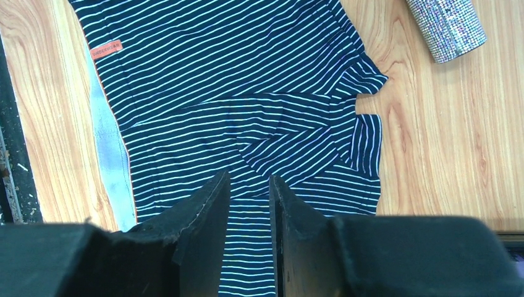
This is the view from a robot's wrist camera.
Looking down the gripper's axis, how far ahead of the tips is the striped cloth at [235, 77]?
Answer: 13.0 cm
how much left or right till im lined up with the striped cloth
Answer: 1.7 cm to the left
